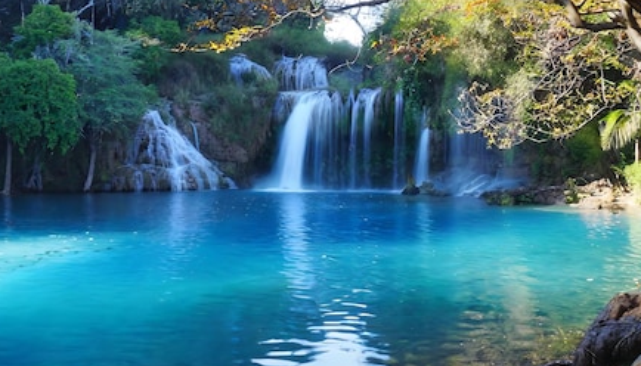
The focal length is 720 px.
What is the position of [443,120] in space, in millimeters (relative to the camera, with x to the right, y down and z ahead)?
(4389, -2234, 25606)

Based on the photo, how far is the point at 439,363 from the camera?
20.3 feet

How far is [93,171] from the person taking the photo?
2874 cm

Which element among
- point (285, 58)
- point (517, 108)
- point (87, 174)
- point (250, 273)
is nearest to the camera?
point (250, 273)

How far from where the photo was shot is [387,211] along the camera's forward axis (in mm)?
20207

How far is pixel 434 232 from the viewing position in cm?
1545

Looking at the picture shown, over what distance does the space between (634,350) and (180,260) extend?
875 centimetres

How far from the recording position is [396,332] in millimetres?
7237

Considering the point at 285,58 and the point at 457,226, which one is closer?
the point at 457,226

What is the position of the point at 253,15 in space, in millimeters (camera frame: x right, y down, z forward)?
(-596, -1490, 6403)

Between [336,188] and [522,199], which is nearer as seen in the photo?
[522,199]

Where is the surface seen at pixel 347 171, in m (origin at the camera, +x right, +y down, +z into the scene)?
(1.17, -0.48, 30.77)

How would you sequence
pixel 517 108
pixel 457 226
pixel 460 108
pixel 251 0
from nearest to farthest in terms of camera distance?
pixel 251 0
pixel 457 226
pixel 517 108
pixel 460 108

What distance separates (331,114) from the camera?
30.9 meters

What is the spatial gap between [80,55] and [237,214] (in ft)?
39.6

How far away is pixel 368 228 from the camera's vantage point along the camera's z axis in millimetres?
16372

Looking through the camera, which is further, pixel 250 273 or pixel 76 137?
pixel 76 137

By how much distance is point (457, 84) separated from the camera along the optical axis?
24.6 m

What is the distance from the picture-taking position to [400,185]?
29558mm

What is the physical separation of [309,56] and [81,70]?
12572mm

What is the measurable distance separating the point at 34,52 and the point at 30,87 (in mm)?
2563

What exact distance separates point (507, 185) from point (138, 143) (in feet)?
47.5

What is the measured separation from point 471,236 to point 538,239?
1310 millimetres
